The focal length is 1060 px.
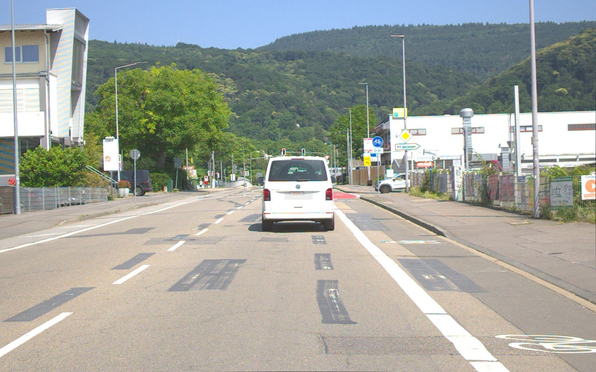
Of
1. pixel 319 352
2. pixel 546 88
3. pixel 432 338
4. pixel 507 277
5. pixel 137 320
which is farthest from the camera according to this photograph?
pixel 546 88

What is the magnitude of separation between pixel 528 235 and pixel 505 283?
28.8 feet

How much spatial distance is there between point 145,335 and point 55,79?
61866 millimetres

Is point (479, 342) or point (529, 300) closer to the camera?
point (479, 342)

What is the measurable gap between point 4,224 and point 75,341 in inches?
1060

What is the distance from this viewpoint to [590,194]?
2710 centimetres

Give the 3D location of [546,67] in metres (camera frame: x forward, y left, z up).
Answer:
(28.24, -6.65, 3.02)

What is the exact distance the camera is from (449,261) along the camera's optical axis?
59.4ft

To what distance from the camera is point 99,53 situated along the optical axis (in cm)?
7774

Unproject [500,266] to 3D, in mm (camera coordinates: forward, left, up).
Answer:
(17364, -3344, -1364)

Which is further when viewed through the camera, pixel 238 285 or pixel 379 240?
pixel 379 240

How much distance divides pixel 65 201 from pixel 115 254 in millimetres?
31443

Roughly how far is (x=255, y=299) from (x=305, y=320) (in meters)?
1.80

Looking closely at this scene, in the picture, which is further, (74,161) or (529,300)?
(74,161)

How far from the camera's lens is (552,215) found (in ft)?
92.1

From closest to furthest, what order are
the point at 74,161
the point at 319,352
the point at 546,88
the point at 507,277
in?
the point at 319,352 → the point at 507,277 → the point at 546,88 → the point at 74,161

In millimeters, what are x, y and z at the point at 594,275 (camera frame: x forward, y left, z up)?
(15073, -4233, -1309)

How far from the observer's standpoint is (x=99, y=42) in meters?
77.6

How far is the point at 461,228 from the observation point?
26.4 meters

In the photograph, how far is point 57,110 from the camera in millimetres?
69690

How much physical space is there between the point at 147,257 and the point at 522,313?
8.81 metres

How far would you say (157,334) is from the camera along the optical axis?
993 cm

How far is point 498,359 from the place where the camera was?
8.81 metres
